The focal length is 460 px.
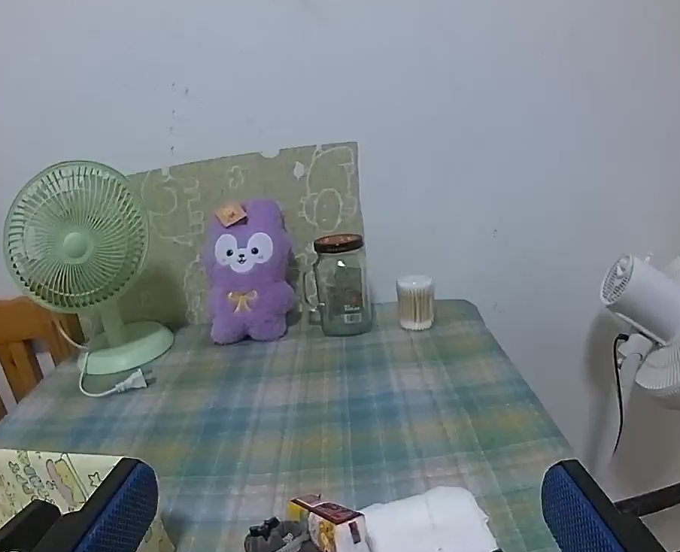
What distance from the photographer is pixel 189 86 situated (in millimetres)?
693

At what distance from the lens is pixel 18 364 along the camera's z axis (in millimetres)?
786

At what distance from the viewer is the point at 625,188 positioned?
0.738 meters

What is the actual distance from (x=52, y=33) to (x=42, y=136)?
199mm

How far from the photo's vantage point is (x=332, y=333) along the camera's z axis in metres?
0.689

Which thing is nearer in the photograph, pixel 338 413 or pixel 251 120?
pixel 338 413

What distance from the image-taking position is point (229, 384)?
1.868 ft

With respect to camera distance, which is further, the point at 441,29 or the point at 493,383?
the point at 441,29

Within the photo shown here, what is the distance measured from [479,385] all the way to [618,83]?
0.626 metres

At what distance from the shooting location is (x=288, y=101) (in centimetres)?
70.6

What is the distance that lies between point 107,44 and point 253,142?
33.2cm

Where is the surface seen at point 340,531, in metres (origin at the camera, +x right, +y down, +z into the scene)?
(0.000, 0.145, 0.237)

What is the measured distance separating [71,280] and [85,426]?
7.82 inches

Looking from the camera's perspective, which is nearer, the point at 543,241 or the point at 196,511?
the point at 196,511

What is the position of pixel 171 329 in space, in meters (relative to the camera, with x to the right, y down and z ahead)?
(-0.301, 0.090, 0.788)

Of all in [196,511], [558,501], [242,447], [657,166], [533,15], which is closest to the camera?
[558,501]

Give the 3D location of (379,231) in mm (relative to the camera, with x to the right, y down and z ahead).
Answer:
(65, -74, 764)

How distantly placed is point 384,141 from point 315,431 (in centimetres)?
47.2

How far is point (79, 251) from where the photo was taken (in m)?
0.547

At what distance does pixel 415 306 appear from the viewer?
2.194 feet

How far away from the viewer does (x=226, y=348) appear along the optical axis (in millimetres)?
682

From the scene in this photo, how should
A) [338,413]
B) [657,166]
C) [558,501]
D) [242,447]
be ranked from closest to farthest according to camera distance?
[558,501] < [242,447] < [338,413] < [657,166]

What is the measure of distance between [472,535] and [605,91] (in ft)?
2.529
